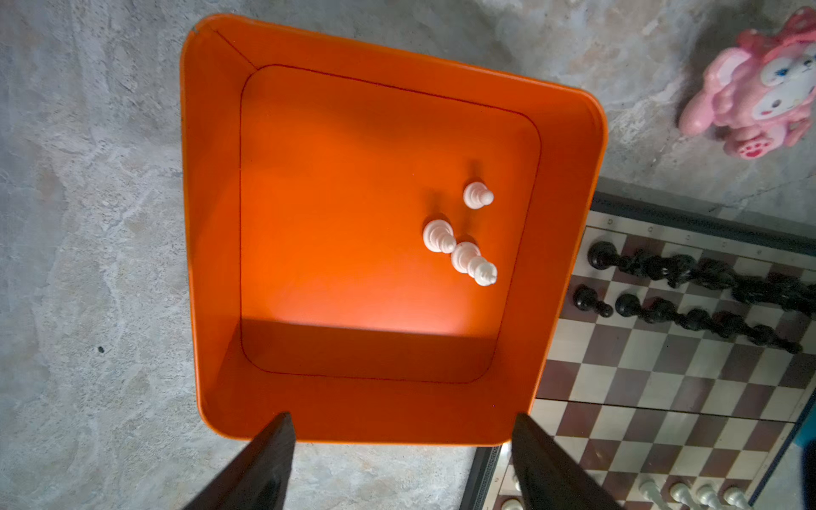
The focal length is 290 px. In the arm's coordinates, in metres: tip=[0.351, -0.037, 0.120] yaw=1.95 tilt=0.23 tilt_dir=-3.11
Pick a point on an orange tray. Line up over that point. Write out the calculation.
Orange tray: at (338, 137)
Spot straight below the gripper: (386, 299)
Error right in the picture ≈ -0.027 m
Error up in the picture ≈ 0.097 m
Picture right, in the arm's axes = (cos(yaw), sin(yaw)) = (cos(1.95), sin(1.95)) = (-0.370, 0.929)
Picture up, in the arm's axes = (-sin(yaw), cos(yaw)) = (-0.929, -0.370)
Move = error right * picture right + error up * picture up = -0.027 * (-0.370, 0.929) + 0.097 * (-0.929, -0.370) = (-0.080, -0.061) m
Goal = tip + move = (0.351, -0.037) + (-0.080, -0.061) = (0.271, -0.098) m
Length of the move = sqrt((-0.080)^2 + (-0.061)^2) = 0.101 m
Lined up to begin with (within 0.02 m)? 0.101 >= 0.02, so no
